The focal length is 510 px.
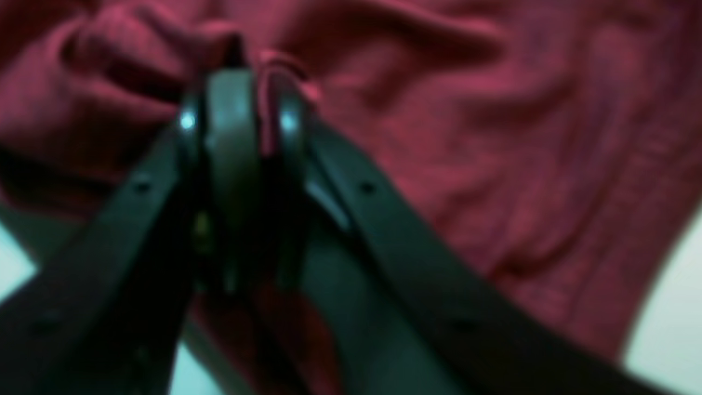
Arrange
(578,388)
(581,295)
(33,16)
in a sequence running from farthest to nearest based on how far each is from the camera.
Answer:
(581,295)
(33,16)
(578,388)

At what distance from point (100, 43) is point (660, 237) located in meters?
0.152

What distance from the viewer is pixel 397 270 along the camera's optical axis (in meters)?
0.067

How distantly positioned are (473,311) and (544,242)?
0.286ft

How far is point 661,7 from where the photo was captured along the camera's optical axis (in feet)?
0.578

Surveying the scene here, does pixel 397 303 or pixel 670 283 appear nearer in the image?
pixel 397 303

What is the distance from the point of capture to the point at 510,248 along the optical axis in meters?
0.139

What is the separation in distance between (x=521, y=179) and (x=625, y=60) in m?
0.055

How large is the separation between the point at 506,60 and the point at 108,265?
0.425 ft

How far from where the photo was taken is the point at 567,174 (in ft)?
0.501

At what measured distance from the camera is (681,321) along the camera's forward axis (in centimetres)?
16.6

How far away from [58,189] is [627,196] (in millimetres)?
148

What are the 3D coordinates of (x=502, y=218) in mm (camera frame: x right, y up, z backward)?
(38, -5, -142)

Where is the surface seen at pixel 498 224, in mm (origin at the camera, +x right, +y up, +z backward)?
(37, -6, -141)

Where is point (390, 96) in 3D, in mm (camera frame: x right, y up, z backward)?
(10, 27, -139)

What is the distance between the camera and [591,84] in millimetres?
163

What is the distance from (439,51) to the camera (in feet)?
0.482

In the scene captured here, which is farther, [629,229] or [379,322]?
[629,229]

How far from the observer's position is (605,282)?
147mm

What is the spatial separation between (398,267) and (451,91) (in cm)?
9.0

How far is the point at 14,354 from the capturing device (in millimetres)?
47

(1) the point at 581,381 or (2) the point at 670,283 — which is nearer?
(1) the point at 581,381

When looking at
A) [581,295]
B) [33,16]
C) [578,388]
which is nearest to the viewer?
[578,388]
